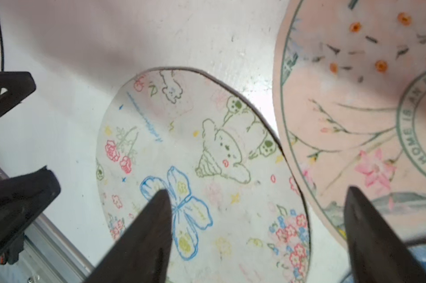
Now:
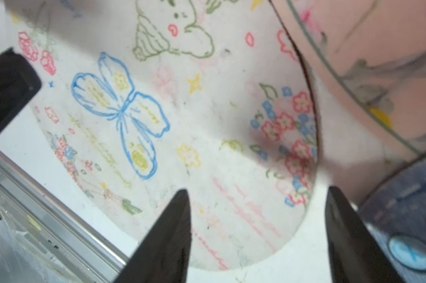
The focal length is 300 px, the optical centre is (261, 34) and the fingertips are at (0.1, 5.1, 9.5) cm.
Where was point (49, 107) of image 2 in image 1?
[117, 195]
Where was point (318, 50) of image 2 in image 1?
[311, 192]
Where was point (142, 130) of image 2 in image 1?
[191, 223]
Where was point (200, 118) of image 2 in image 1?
[235, 221]
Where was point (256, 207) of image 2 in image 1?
out of view
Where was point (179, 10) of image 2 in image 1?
[231, 153]
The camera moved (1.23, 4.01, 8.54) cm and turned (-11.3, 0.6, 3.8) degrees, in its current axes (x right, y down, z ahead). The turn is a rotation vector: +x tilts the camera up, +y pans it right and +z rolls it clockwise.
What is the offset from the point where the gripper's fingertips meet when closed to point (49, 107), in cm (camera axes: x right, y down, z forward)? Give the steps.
In image 1: (117, 195)
Lens distortion: small
With the camera's turn undone = (117, 195) rotated by (11.3, -0.6, -3.8) degrees = (133, 134)
Shift in x = 133 - 49 = 84 px
Pixels from centre = 133 - 261 = -128 px
Depth = (focal length * move right - pixels from centre * move ahead) / shift = (300 * 1.23 - (-128) * 8.54) / 84 = (369 - (-1093.12)) / 84 = 1462.12 / 84 = 17.4 cm
Right of the camera ≈ -12.3 cm
Down from the camera ≈ 3.9 cm
Offset = (right, down, depth) - fingertips = (-12.3, 3.9, 17.4) - (0.1, 5.1, 9.5) = (-12.4, -1.2, 7.9) cm
Between the fingers? no
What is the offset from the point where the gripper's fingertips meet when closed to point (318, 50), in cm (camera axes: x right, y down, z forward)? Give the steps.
In image 1: (311, 192)
Lens distortion: small, but non-square pixels can throw off triangulation
Estimated depth ≈ 9.0 cm
Right of the camera = (x - centre x) * depth / focal length = (318 - 261) * 9.0 / 300 = 1.7 cm
Down from the camera = (y - centre y) * depth / focal length = (50 - 34) * 9.0 / 300 = 0.5 cm
Offset = (right, down, depth) - fingertips = (1.7, 0.5, 9.0) - (0.1, 5.1, 9.5) = (1.6, -4.6, -0.5) cm
Between the fingers? no
